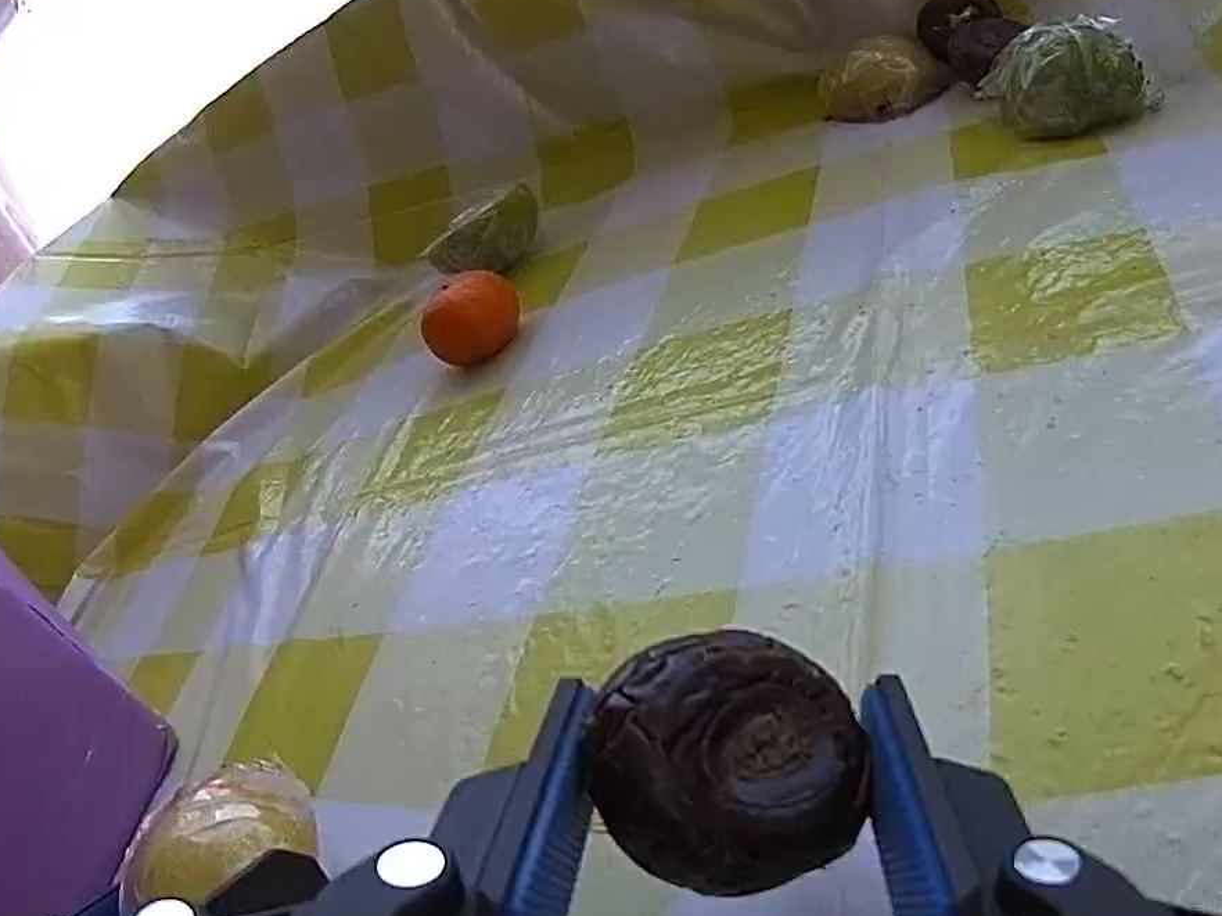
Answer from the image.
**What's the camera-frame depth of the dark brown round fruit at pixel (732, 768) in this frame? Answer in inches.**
4.2

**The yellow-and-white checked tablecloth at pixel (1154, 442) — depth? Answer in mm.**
169

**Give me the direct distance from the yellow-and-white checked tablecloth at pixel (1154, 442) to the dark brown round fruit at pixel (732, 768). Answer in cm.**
12.0

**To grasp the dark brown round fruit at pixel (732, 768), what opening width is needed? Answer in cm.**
3.8

